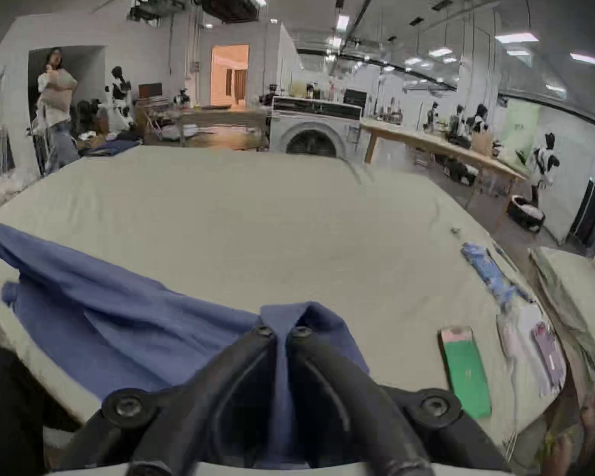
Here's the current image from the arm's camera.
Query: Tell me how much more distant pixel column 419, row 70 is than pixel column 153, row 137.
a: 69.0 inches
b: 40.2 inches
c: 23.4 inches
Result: a
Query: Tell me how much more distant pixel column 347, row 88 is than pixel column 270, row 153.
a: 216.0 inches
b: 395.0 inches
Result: a
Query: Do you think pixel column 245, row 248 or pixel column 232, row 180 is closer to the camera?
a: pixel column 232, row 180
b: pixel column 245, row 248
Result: b
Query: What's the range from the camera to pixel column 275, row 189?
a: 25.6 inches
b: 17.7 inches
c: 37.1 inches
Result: a
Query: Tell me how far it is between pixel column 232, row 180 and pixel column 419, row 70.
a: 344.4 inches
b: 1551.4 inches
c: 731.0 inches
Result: a
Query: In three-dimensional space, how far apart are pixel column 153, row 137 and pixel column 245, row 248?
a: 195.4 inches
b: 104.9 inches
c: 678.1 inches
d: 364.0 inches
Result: a
